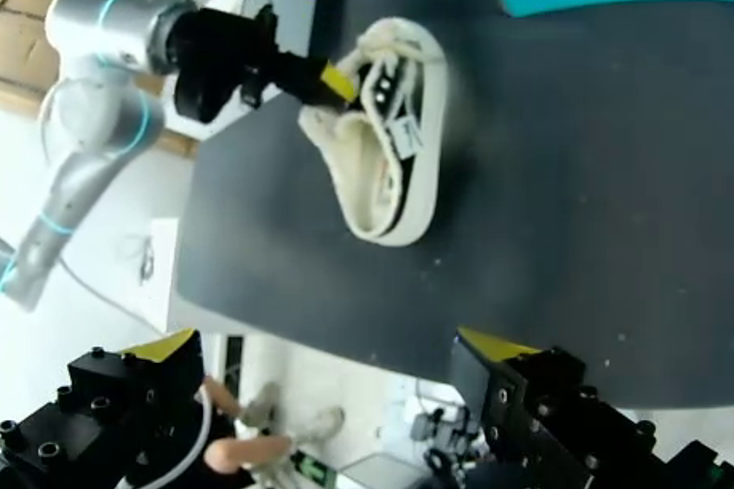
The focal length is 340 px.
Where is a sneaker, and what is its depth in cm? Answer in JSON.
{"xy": [403, 77], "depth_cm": 29.5}
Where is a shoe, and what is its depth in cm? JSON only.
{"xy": [322, 429], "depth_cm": 118.9}
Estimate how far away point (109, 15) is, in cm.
24.7
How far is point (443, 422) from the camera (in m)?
0.778
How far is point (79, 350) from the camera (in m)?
1.157
